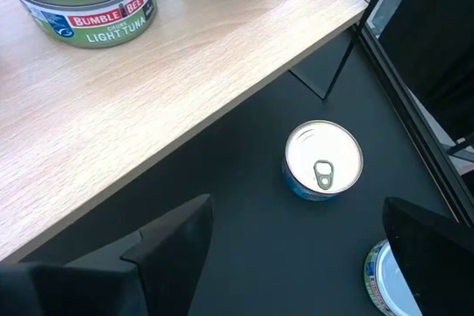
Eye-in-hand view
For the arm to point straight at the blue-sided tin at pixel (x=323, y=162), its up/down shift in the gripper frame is 5.4 cm down.
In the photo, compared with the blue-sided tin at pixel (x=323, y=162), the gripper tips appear lower.
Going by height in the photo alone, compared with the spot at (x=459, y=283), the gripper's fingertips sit higher.
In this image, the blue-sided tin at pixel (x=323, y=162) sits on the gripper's right.
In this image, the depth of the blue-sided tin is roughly 30.3 cm.
